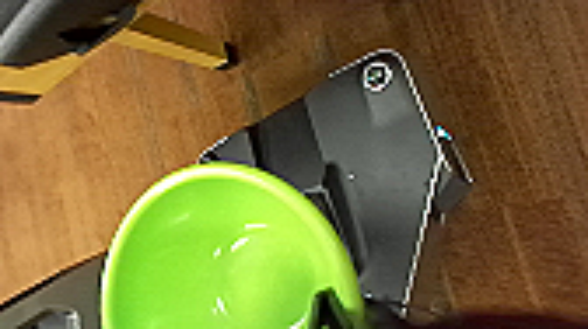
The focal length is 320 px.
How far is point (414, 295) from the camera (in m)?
0.595
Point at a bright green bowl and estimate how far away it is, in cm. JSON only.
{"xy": [229, 253], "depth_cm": 17.5}
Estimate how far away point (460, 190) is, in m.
0.617
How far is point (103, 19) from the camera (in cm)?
37.8
